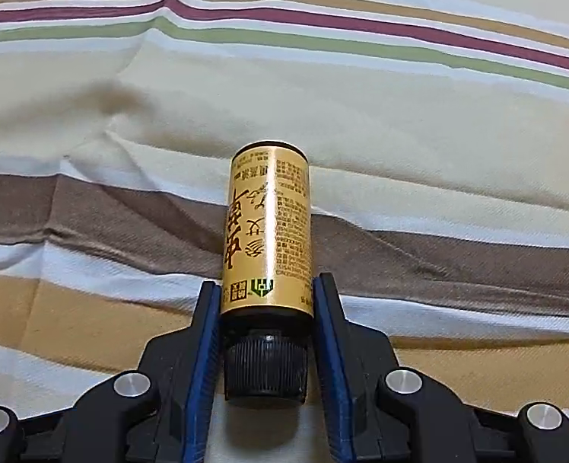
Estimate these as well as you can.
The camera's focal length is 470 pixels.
**In the actual world, point (427, 224) is how far from point (564, 154)? No need to be exact.**
77 millimeters

**How far are point (21, 222) and point (103, 369) from each other? No need to be exact.**
62 millimeters

**camera to point (220, 459) distance pls
No need to be exact.**
107 millimeters

**Does point (427, 224) fall at a range of less than 300 millimeters from the camera?**
yes

**Ranking point (492, 267) and point (564, 154) by distance from the camera, which comes out farther?**
point (564, 154)

**Determine whether point (103, 369) or point (21, 222) is closer to the camera.**
point (103, 369)

**Please compute the straight-line distance between point (492, 267) and point (39, 76). No need to be exact.**
200 millimeters

